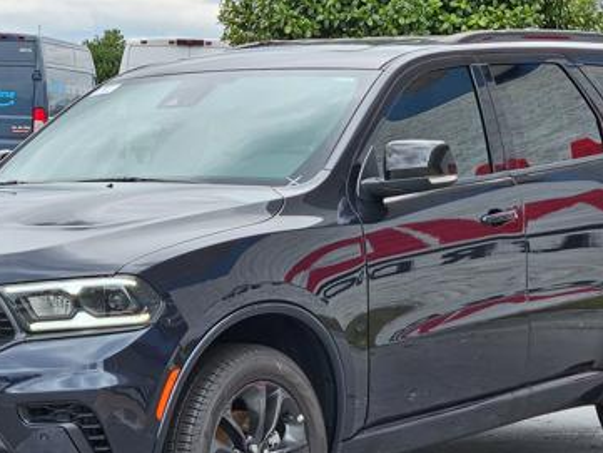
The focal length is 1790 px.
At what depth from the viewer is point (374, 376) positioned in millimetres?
5839

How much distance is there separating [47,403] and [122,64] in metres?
22.5

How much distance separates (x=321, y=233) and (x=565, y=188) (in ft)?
5.24

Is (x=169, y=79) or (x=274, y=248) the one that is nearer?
(x=274, y=248)

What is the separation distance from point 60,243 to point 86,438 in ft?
1.84

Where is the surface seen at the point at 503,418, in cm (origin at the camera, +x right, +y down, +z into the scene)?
(74, 70, 657)

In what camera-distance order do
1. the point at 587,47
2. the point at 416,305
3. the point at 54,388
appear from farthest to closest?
the point at 587,47, the point at 416,305, the point at 54,388

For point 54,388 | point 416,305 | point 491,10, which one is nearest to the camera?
point 54,388

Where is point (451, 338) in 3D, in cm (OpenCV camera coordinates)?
(52, 38, 618)

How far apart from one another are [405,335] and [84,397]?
1438 millimetres

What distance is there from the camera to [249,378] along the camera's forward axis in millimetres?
5307

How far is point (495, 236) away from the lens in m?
6.46

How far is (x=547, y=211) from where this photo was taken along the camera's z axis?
678 centimetres

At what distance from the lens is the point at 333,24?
1933 cm

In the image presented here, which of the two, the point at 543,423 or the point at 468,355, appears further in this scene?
the point at 543,423

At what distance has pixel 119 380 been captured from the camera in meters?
4.91

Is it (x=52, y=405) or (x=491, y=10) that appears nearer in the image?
(x=52, y=405)

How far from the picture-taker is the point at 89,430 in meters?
4.95

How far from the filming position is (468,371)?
630 centimetres

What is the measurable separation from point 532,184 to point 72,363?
246 centimetres

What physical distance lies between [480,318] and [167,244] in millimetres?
1560

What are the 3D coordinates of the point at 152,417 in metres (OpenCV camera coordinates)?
(-0.41, 0.53, 4.99)

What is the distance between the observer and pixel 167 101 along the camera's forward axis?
6.63 m
